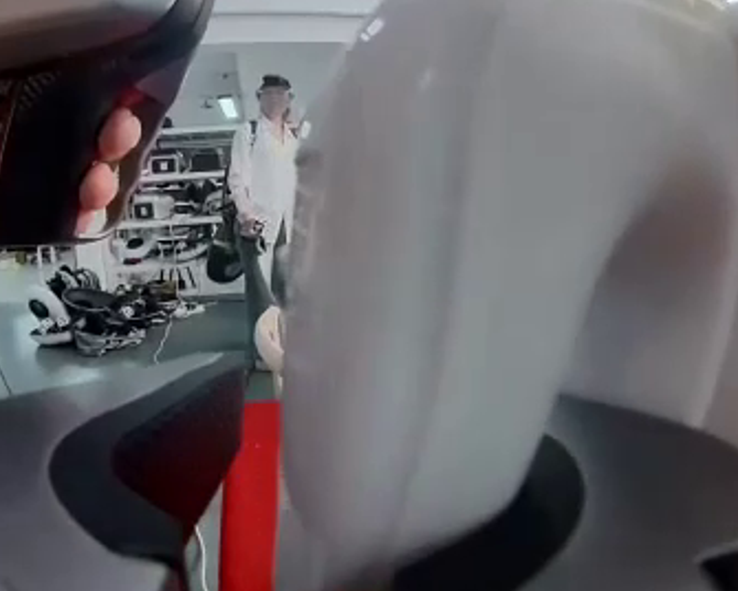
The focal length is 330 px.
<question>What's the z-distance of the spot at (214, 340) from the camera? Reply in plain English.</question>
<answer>Measured from the camera, the spot at (214, 340) is 178.4 cm away.</answer>
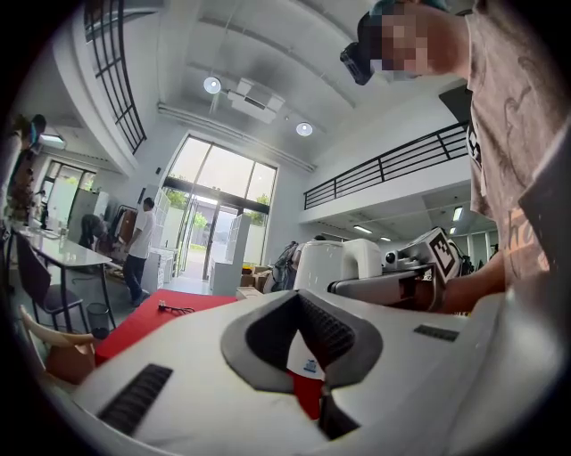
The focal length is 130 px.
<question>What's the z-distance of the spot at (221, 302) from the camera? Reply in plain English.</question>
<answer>Measured from the camera, the spot at (221, 302) is 66.7 cm away.</answer>
